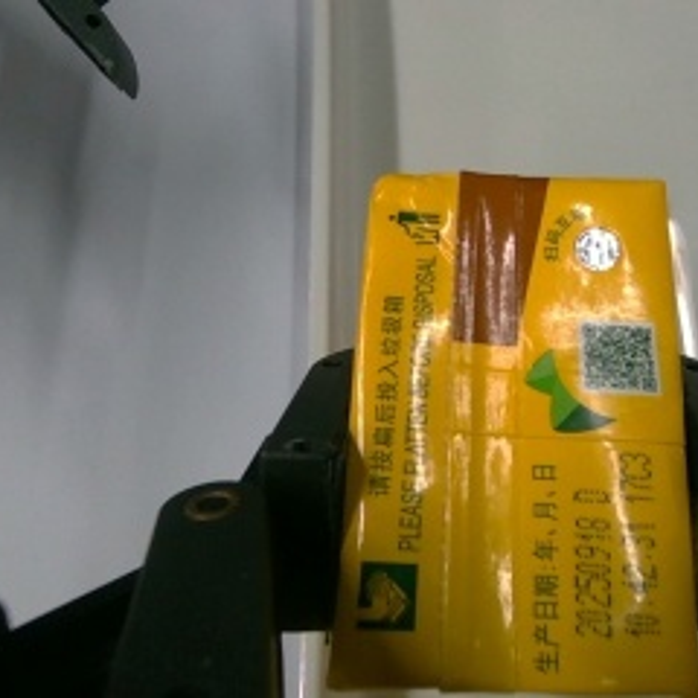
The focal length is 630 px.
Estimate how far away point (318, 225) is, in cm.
16.7
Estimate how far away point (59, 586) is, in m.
0.181
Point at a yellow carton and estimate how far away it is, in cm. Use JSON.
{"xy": [516, 588], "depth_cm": 7.2}
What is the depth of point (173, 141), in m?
0.227
